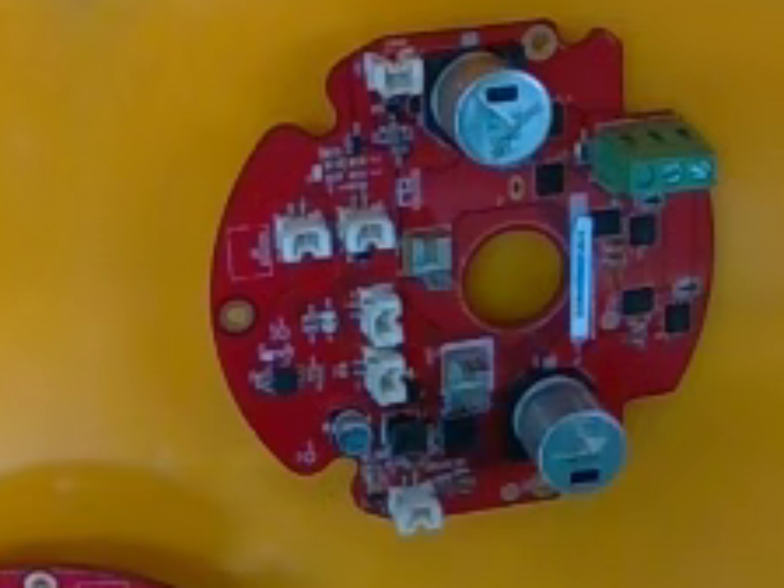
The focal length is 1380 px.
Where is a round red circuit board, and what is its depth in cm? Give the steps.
Pixel: (299, 253)
Edges: (264, 438), (629, 116)
Apparent span = √((629 - 264)² + (438 - 116)²) = 487 px
Actual span ≈ 8.6 cm
Depth = focal length × actual span / apparent span = 1380 × 8.6 / 487 = 24.4 cm
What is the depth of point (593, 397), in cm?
24.8
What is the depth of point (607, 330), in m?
0.250
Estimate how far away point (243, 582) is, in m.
0.273
